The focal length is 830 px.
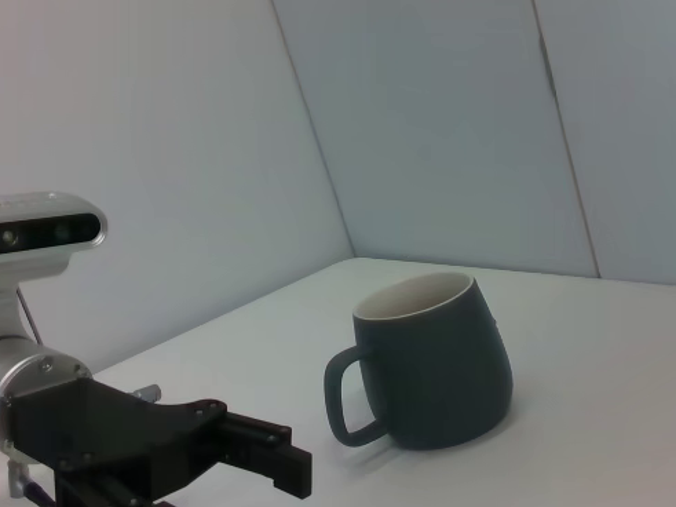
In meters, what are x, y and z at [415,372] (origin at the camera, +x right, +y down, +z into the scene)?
(0.045, 0.070, 0.489)

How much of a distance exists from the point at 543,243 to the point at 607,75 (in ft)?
0.578

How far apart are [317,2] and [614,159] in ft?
1.229

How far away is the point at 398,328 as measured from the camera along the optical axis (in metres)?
0.486

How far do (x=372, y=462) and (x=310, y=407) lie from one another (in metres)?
0.116

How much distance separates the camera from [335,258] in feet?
3.325

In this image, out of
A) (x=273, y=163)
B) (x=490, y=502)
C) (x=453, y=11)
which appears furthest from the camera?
(x=273, y=163)

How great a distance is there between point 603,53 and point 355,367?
0.301 metres

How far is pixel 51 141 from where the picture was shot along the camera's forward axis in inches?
33.09

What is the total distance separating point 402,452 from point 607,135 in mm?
288

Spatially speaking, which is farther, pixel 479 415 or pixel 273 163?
pixel 273 163

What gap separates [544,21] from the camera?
2.059 feet

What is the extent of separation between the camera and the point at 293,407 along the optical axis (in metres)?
0.625

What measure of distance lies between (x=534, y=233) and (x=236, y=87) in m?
0.389

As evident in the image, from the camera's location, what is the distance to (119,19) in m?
0.863

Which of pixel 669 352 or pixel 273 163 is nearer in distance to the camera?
pixel 669 352

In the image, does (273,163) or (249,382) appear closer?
(249,382)

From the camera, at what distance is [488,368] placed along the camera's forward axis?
1.635ft

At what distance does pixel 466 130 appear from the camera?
74.9 centimetres

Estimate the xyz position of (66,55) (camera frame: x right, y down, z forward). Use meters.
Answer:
(-0.271, -0.198, 0.840)

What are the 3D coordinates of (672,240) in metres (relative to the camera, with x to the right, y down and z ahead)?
(0.247, -0.010, 0.615)

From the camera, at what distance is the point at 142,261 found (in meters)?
0.896

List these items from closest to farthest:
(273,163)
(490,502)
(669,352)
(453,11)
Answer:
(490,502) → (669,352) → (453,11) → (273,163)
